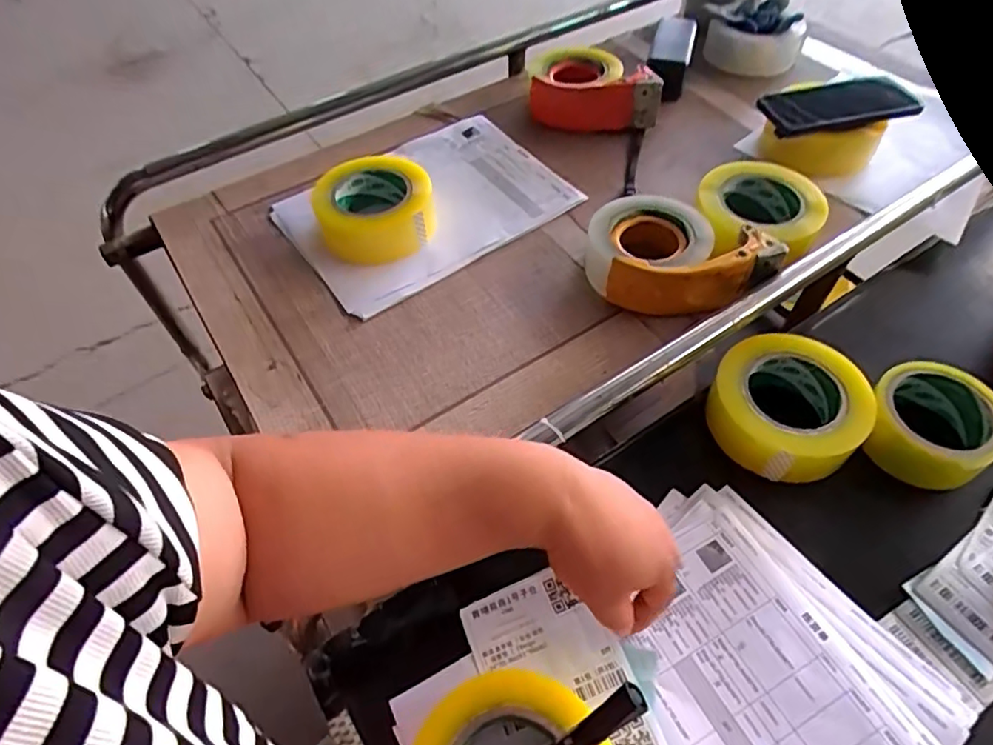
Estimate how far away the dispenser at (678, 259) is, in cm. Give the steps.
Edge pixels: (592, 217), (772, 276)
Physical span: about 18.5 cm
Span in pixels = sqrt((772 - 592)^2 + (276 - 217)^2) = 189 px
Focal length: about 590 px
Depth = focal length * physical span / span in pixels = 590 * 18.5 / 189 = 57.8 cm
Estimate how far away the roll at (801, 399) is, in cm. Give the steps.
Edge pixels: (705, 408), (876, 408)
Physical span: about 14.6 cm
Span in pixels = 876 - 705 = 171 px
Depth = focal length * physical span / span in pixels = 590 * 14.6 / 171 = 50.4 cm
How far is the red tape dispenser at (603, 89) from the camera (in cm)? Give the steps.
Edge pixels: (529, 85), (662, 93)
Physical span: about 17.3 cm
Span in pixels = sqrt((662 - 529)^2 + (93 - 85)^2) = 133 px
Depth = focal length * physical span / span in pixels = 590 * 17.3 / 133 = 76.7 cm
